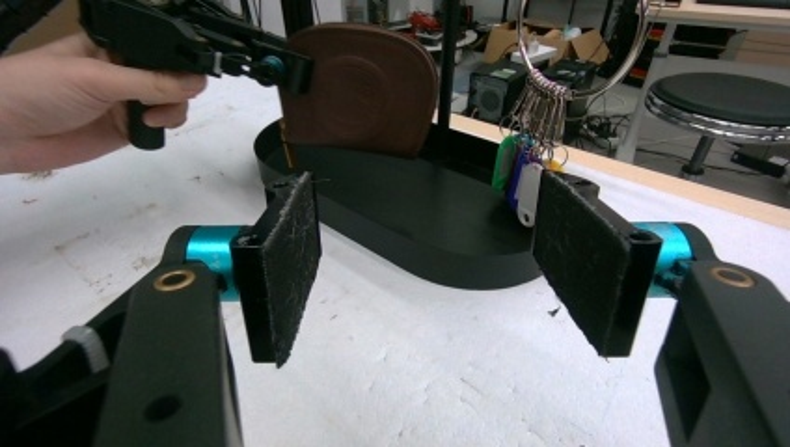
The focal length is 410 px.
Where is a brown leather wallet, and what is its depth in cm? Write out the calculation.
Pixel: (366, 107)
Endpoints: (311, 82), (435, 96)
Apparent size = √((435 − 311)² + (96 − 82)²) = 125 px
Real size ≈ 8.4 cm
Depth = focal length × real size / apparent size = 410 × 8.4 / 125 = 27.6 cm
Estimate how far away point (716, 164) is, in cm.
165.9
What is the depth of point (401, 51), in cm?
25.5
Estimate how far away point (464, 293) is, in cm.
26.1
